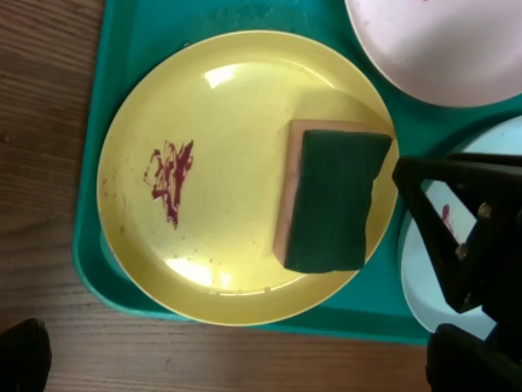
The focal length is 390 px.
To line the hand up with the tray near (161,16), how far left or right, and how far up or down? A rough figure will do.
43 millimetres left, 70 millimetres up
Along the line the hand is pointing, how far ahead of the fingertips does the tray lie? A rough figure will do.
169 millimetres
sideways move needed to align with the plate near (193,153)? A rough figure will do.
27 millimetres left
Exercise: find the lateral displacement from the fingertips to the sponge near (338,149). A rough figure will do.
58 millimetres right
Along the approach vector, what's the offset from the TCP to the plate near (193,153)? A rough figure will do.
161 millimetres
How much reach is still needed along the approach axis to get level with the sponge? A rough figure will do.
145 millimetres
